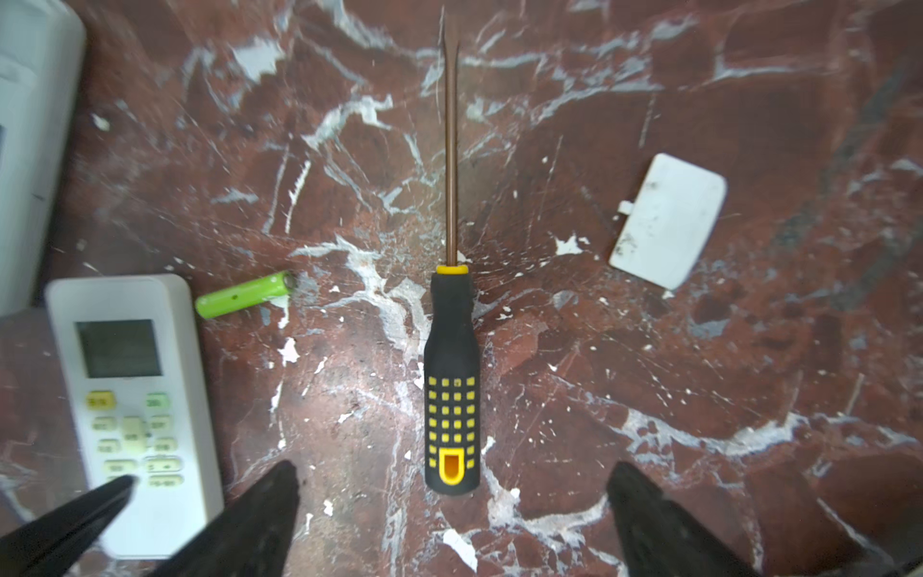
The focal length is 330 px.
The white battery cover at <667, 220> never gets reached by a sideways scan starting at the image centre if the scan goes which way, right or left?
Answer:
left
Which border of the image, right or left, is farther from the white battery cover at <667, 220>?
Answer:
left
